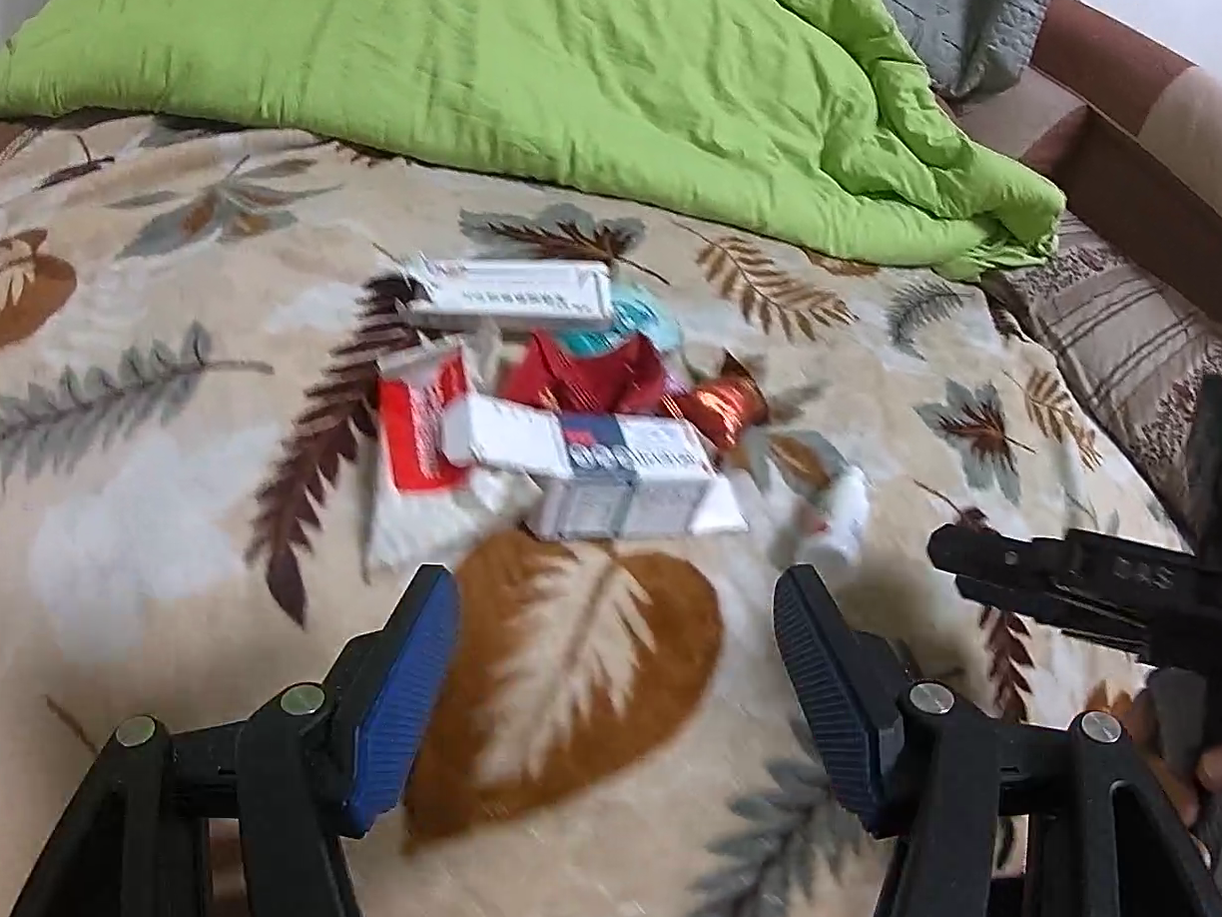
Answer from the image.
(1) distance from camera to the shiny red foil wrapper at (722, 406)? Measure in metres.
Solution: around 0.321 metres
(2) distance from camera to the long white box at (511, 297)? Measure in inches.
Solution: around 12.8 inches
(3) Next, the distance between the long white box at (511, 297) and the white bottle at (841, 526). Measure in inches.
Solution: around 8.2 inches
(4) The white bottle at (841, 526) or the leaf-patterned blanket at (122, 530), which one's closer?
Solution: the leaf-patterned blanket
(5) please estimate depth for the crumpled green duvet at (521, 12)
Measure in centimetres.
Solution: around 47.2 centimetres
